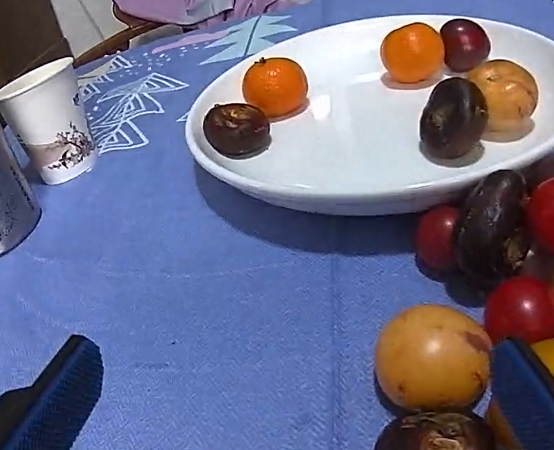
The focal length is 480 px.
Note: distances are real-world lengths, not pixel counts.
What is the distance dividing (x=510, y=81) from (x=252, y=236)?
16.4 cm

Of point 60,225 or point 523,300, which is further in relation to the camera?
point 60,225

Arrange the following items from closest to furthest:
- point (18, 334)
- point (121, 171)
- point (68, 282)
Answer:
point (18, 334)
point (68, 282)
point (121, 171)

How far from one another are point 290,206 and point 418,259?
6.4 centimetres

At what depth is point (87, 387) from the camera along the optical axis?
0.103 m

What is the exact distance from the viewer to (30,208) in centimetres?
30.7

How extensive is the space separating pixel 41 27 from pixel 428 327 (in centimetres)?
143.4

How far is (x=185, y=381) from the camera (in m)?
0.184

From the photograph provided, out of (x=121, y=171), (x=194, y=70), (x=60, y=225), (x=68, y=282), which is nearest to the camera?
(x=68, y=282)

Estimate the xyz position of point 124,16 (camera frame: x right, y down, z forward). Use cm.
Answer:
(-39.3, -52.6, 108.6)

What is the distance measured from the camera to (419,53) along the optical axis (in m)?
0.304

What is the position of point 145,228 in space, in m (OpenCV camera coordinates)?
(-0.078, 0.003, 0.275)

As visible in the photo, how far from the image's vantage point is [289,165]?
280 millimetres

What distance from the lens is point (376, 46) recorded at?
37.5 cm

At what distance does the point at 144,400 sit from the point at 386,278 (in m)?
0.115

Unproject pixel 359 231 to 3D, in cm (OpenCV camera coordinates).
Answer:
(4.0, 0.3, 23.0)

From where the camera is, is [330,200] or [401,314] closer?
[401,314]

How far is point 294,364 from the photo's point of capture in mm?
181

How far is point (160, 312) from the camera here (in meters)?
0.218

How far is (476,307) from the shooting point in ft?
0.588

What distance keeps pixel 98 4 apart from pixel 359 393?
1.478 m

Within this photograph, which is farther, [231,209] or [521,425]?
[231,209]

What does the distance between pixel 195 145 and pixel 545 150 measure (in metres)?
0.183
